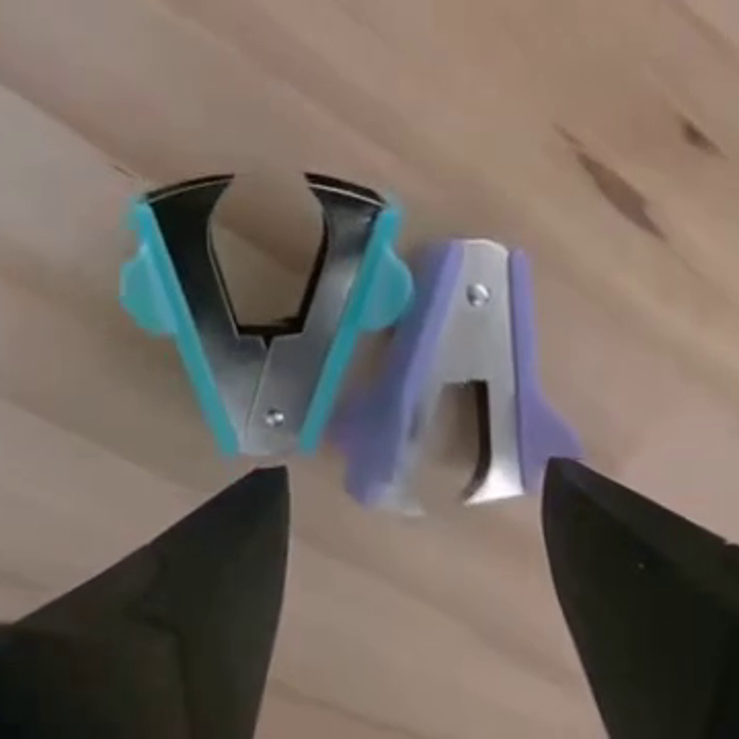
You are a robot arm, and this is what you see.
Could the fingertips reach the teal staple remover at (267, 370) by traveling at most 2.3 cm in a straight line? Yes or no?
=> no
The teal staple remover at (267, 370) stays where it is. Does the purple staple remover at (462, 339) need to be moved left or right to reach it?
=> left
